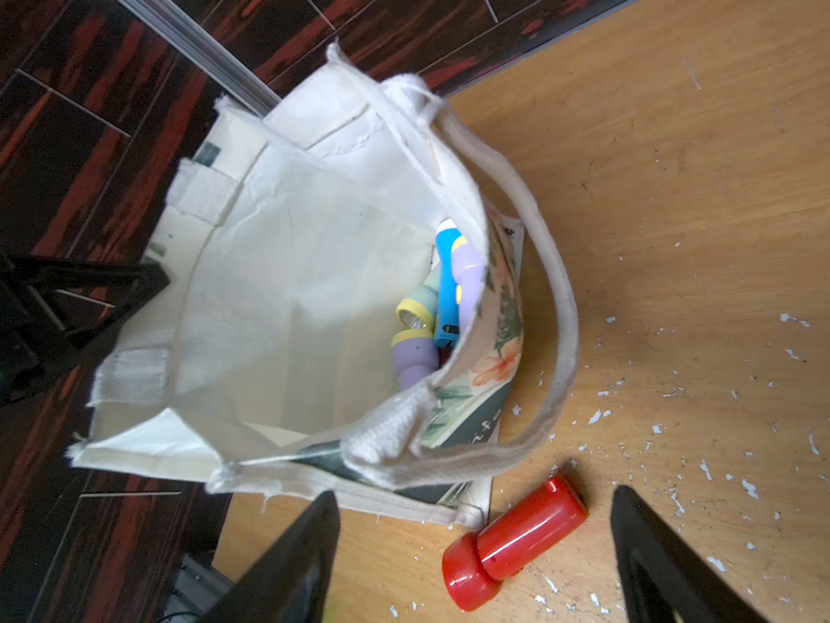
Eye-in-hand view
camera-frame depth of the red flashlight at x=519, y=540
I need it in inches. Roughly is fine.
10 inches
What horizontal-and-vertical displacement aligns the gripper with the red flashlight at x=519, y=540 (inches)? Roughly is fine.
Right: 1 inch, then down: 7 inches
